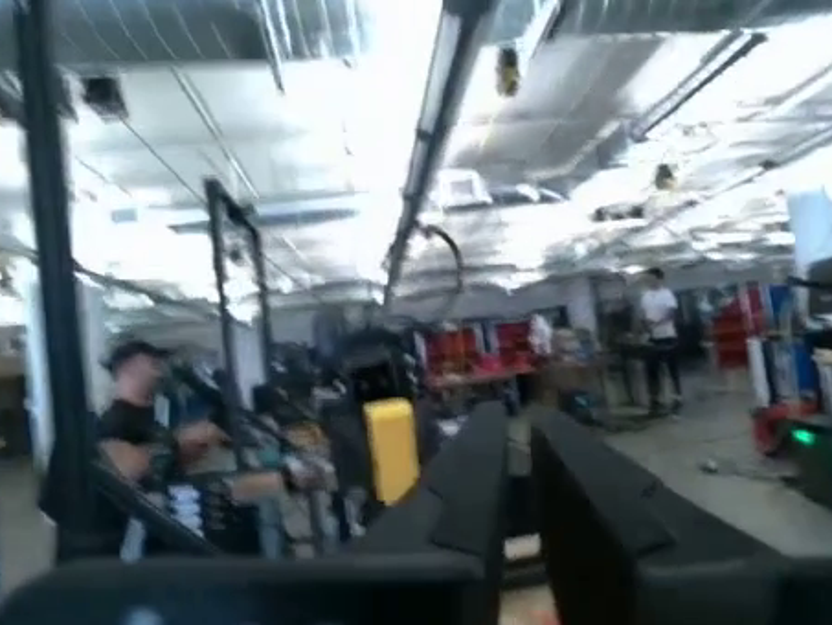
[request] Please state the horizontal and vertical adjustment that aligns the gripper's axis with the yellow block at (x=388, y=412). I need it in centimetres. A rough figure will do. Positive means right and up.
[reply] [-7, -16]
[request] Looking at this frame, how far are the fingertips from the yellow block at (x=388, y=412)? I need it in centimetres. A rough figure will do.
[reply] 35
